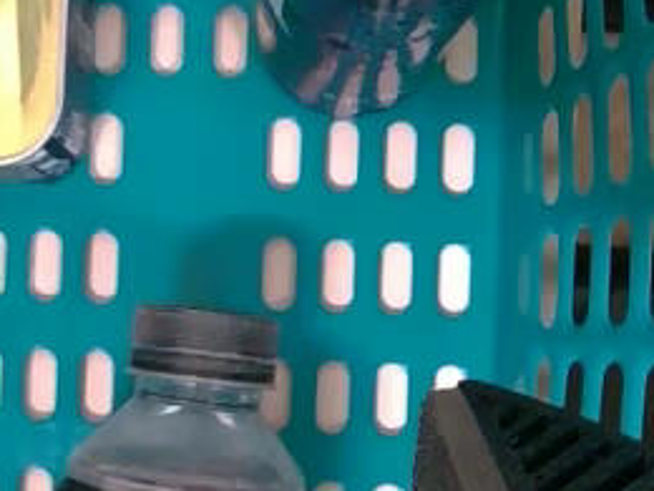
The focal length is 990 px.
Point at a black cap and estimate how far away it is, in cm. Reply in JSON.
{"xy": [215, 346], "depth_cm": 25.2}
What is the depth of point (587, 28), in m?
0.248
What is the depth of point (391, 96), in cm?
28.4
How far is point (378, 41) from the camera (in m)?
0.228
